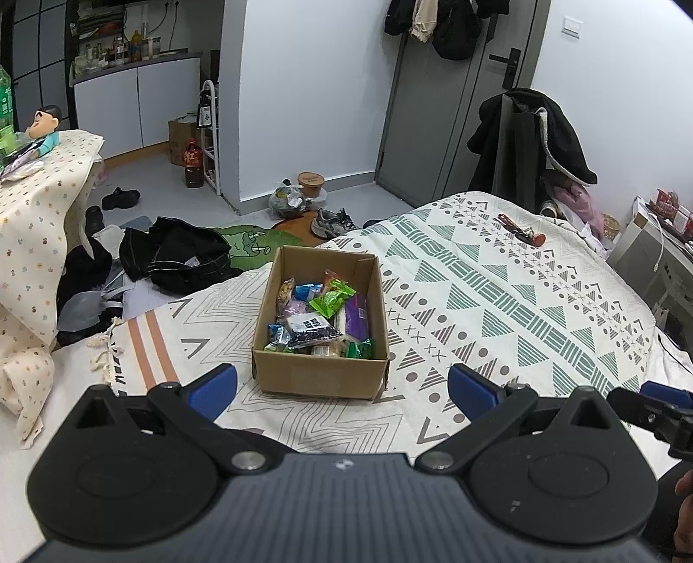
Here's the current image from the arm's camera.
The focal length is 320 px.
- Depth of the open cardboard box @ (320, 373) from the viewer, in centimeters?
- Approx. 35.5 centimeters
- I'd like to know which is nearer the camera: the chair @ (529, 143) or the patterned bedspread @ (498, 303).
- The patterned bedspread
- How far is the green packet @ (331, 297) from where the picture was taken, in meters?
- Approx. 0.458 meters
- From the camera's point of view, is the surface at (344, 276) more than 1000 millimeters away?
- Nope
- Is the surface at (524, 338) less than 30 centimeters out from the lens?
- Nope
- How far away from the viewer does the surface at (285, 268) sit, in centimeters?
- Approx. 50.4 centimeters
